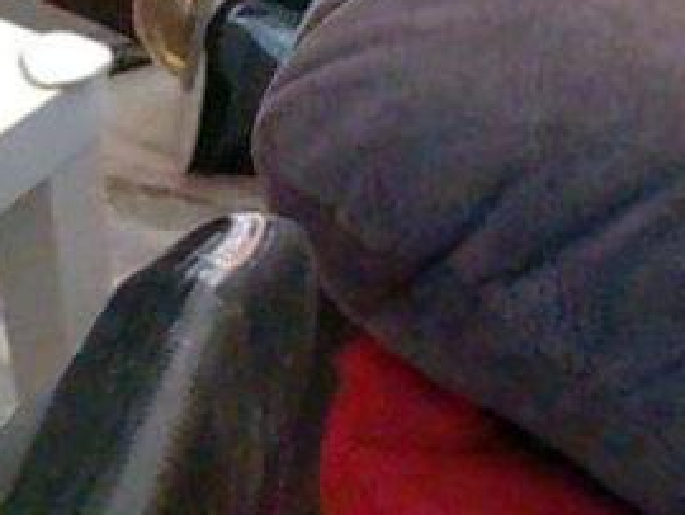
Input: What distance is the point at <549, 211> from the camera at, in inches?
Output: 8.1 inches
Input: Which object has the greater depth, the point at <419, 450> or the point at <249, 379>?
Output: the point at <419, 450>
Input: Need depth of the point at <3, 356> from the camera. Use inches.
Output: 35.9 inches
Input: How far does the point at <69, 153> lie from the point of view of this shot, in inches?
Output: 23.9 inches
Input: Which is closest to the camera between the point at <100, 381> and the point at <473, 303>?
Output: the point at <100, 381>
